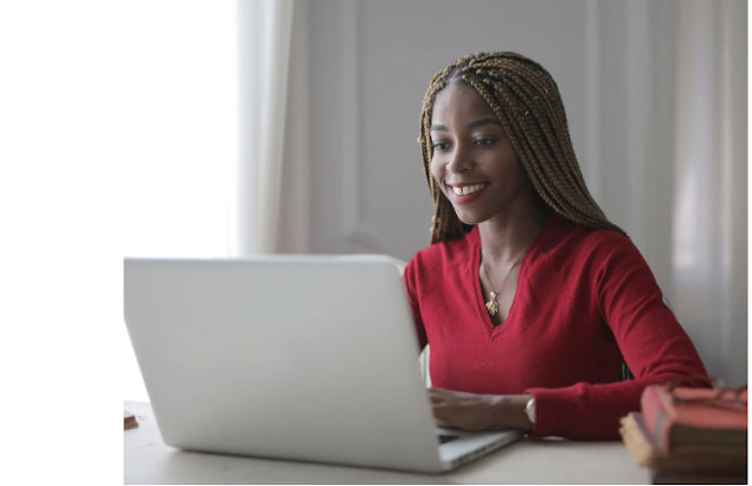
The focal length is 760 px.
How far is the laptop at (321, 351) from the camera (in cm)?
76.0
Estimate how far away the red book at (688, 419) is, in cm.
65.0
